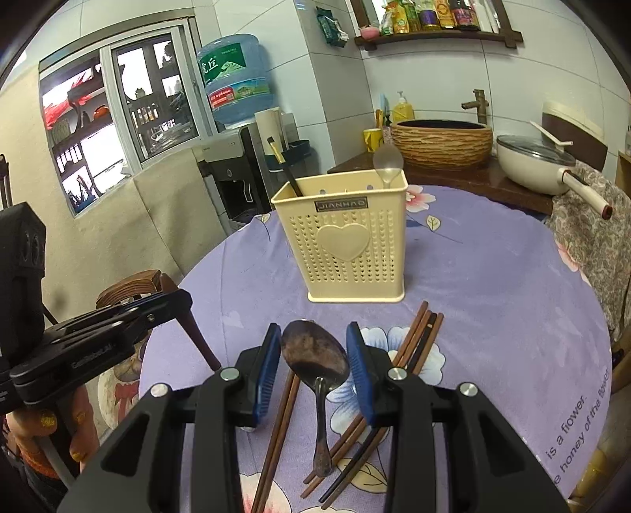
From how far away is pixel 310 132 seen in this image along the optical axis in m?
0.865

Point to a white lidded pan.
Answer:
(536,162)

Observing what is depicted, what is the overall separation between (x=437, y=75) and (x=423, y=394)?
3.840ft

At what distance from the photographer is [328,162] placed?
912 millimetres

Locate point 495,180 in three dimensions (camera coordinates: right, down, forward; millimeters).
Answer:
(528, -253, 531)

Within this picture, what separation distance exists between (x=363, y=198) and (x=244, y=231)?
0.398 metres

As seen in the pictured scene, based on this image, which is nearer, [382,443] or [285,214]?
[382,443]

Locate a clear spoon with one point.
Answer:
(389, 162)

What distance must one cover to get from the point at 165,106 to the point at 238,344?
116.0cm

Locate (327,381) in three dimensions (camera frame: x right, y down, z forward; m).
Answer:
(0.006, 0.058, 0.114)

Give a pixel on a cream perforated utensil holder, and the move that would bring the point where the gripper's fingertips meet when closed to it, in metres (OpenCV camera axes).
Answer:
(343, 245), offset (0.030, -0.060, 0.131)

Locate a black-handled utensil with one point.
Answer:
(290,178)

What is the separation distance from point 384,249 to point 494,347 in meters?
0.170

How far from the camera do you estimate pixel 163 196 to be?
84.5 centimetres

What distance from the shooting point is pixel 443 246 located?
1.176 feet

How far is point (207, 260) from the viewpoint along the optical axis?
494 mm

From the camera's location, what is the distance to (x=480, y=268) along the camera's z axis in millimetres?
296

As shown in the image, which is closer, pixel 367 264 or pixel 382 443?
pixel 382 443

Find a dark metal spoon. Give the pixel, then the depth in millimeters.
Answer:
(316, 359), 110 millimeters

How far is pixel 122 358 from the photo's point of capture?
0.081 meters

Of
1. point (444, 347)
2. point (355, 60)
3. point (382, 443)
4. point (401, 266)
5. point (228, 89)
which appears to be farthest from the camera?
point (355, 60)

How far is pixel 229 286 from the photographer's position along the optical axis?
403mm
